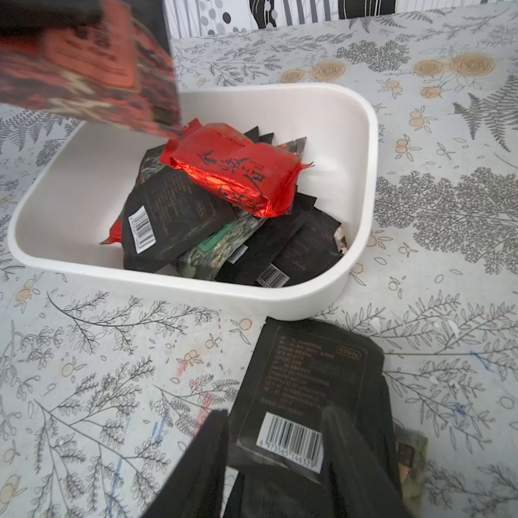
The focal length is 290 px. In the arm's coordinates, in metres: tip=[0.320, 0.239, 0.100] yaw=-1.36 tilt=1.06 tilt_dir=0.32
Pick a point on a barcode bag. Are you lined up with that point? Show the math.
Barcode bag: at (308, 376)
Going straight down, the gripper lands at: (302, 441)
Gap right in the picture ≈ 0.005 m
Gap up in the picture ≈ 0.031 m
Picture right, in the arm's axes = (cos(yaw), sin(yaw)) = (cos(-1.36), sin(-1.36)) = (0.209, -0.978)
Picture up, in the arm's axes = (-sin(yaw), cos(yaw)) = (0.978, 0.209)
Move = gap right × picture right + gap up × picture up = 0.005 × (0.209, -0.978) + 0.031 × (0.978, 0.209) = (0.031, 0.002) m
Goal = tip + move = (0.320, 0.239) + (0.031, 0.002) = (0.351, 0.241) m
Distance to move = √(0.031² + 0.002²) = 0.031 m
Lined up (within 0.02 m)? 0.031 ≥ 0.02, so no
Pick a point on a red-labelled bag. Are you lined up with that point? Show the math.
Red-labelled bag: at (66, 63)
Going straight down, the gripper lands at: (302, 441)
Gap right in the picture ≈ -0.078 m
Gap up in the picture ≈ 0.121 m
Picture right, in the arm's axes = (cos(yaw), sin(yaw)) = (cos(-1.36), sin(-1.36)) = (0.209, -0.978)
Picture up, in the arm's axes = (-sin(yaw), cos(yaw)) = (0.978, 0.209)
Move = gap right × picture right + gap up × picture up = -0.078 × (0.209, -0.978) + 0.121 × (0.978, 0.209) = (0.102, 0.102) m
Goal = tip + move = (0.320, 0.239) + (0.102, 0.102) = (0.422, 0.341) m
Distance to move = √(0.102² + 0.102²) = 0.144 m
Lined up (within 0.02 m)? 0.144 ≥ 0.02, so no
